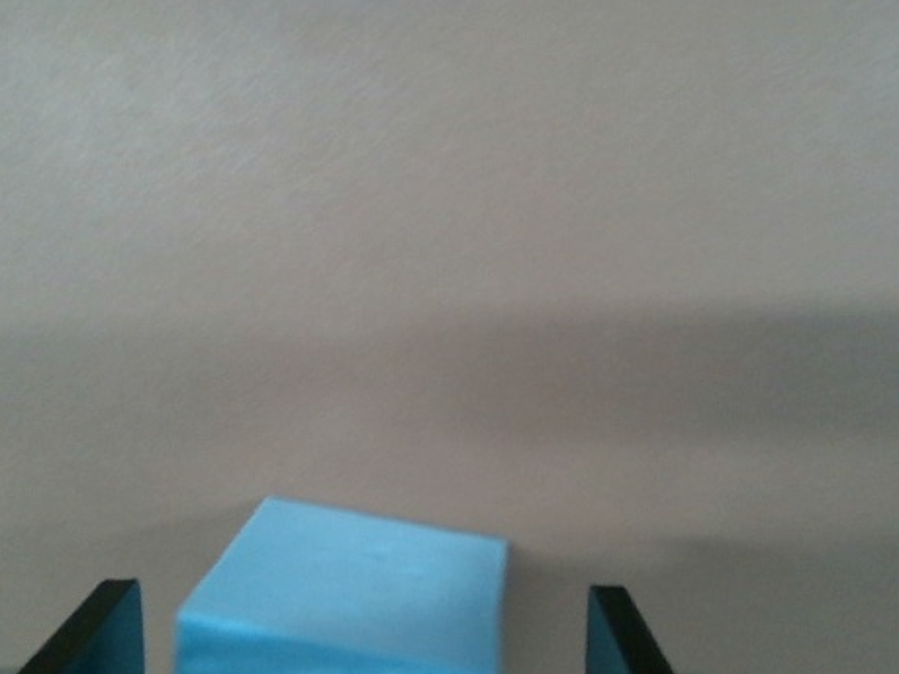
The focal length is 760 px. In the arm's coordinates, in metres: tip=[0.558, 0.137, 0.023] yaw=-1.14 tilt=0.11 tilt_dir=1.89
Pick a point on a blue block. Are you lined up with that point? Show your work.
Blue block: pixel (339, 657)
Spot straight below the gripper: (372, 602)
Error right in the picture ≈ -0.002 m
Error up in the picture ≈ 0.003 m
Picture right, in the arm's axes = (cos(yaw), sin(yaw)) = (cos(-1.14), sin(-1.14)) = (0.418, -0.909)
Picture up, in the arm's axes = (-sin(yaw), cos(yaw)) = (0.909, 0.418)
Move = error right * picture right + error up * picture up = -0.002 * (0.418, -0.909) + 0.003 * (0.909, 0.418) = (0.002, 0.003) m
Goal = tip + move = (0.558, 0.137) + (0.002, 0.003) = (0.560, 0.140) m
Length of the move = sqrt(0.002^2 + 0.003^2) = 0.004 m
Lined up (within 0.02 m)? 0.004 < 0.02, so yes
